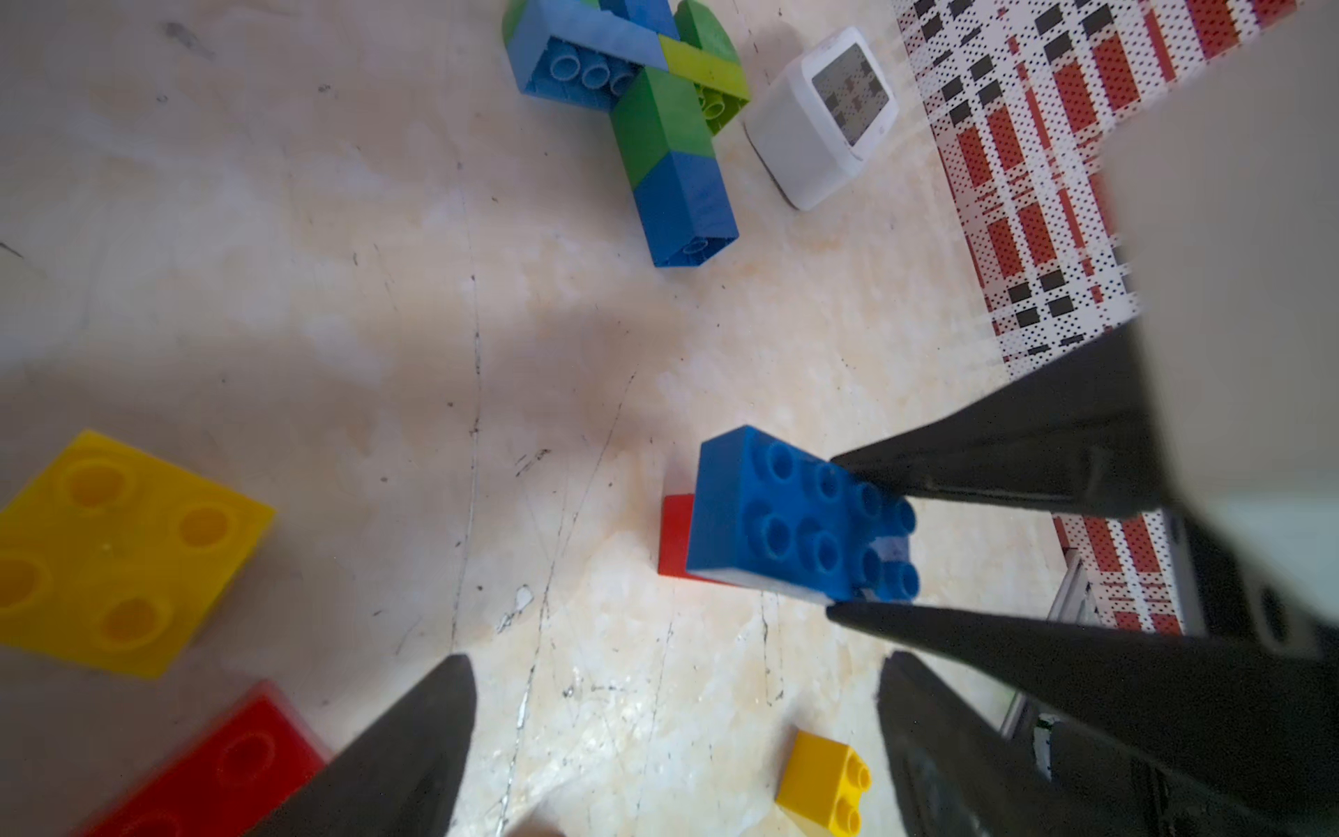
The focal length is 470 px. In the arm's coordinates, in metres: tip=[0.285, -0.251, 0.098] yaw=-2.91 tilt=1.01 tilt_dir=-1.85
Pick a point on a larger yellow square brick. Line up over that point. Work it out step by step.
Larger yellow square brick: pixel (127, 542)
Going straight down, the gripper lands at: (521, 651)
Offset right in the image ≈ -0.091 m
Offset up in the image ≈ 0.024 m
Image right, in the arm's axes = (cos(yaw), sin(yaw)) = (cos(-2.91), sin(-2.91)) = (-0.973, -0.230)
Image up, in the arm's axes = (-sin(yaw), cos(yaw)) = (0.230, -0.973)
Move = offset right * image right + offset up * image up = -0.091 * (-0.973, -0.230) + 0.024 * (0.230, -0.973) = (0.094, -0.002) m
New position = tip + move = (0.285, -0.251) + (0.094, -0.002) = (0.379, -0.253) m
Length of the move = sqrt(0.094^2 + (-0.002)^2) = 0.094 m
Lined up already (within 0.02 m)? 0.094 >= 0.02, so no
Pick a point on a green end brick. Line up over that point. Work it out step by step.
Green end brick: pixel (657, 111)
Going straight down, the gripper lands at: (521, 651)
Offset right in the image ≈ 0.021 m
Offset up in the image ≈ 0.209 m
Image right, in the arm's axes = (cos(yaw), sin(yaw)) = (cos(-2.91), sin(-2.91)) = (-0.973, -0.230)
Image up, in the arm's axes = (-sin(yaw), cos(yaw)) = (0.230, -0.973)
Move = offset right * image right + offset up * image up = 0.021 * (-0.973, -0.230) + 0.209 * (0.230, -0.973) = (0.028, -0.208) m
New position = tip + move = (0.285, -0.251) + (0.028, -0.208) = (0.313, -0.459) m
Length of the move = sqrt(0.028^2 + (-0.208)^2) = 0.210 m
Lined up already (within 0.02 m)? 0.210 >= 0.02, so no
